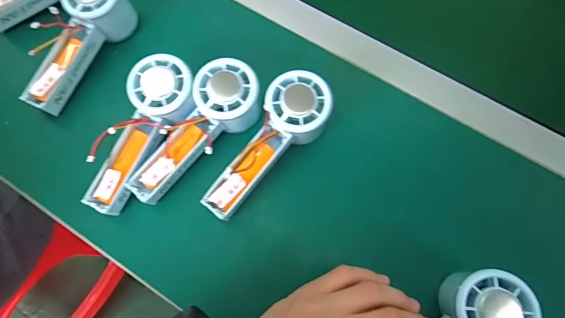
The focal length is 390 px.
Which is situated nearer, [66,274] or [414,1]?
[66,274]

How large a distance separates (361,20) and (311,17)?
87.4cm

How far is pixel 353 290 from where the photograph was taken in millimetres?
290

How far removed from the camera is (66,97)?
1.262 ft

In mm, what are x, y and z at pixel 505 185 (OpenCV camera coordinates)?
(247, 29, 436)

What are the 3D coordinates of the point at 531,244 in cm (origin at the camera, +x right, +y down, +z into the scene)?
(27.5, 9.4, 44.1)

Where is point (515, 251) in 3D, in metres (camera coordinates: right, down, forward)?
(0.267, 0.105, 0.456)

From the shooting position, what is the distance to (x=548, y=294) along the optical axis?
39.8 centimetres

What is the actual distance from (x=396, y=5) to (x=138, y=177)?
3.870 feet

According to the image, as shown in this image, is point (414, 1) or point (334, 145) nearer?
point (334, 145)

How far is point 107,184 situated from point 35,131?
125 millimetres

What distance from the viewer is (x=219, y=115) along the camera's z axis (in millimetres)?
341

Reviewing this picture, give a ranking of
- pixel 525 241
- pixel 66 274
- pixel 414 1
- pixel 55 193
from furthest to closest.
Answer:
1. pixel 414 1
2. pixel 66 274
3. pixel 525 241
4. pixel 55 193

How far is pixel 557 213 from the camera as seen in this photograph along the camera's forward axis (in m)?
0.42

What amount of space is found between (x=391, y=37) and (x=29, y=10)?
3.717ft

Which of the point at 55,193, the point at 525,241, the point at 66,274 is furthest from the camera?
the point at 66,274

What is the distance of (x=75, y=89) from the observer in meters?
0.40

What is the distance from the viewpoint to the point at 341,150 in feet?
1.56

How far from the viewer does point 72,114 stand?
39.8cm

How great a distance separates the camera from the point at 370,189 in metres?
0.51

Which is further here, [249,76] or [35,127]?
[35,127]

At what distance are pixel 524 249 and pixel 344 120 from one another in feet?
0.81

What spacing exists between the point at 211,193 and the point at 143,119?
0.10 metres
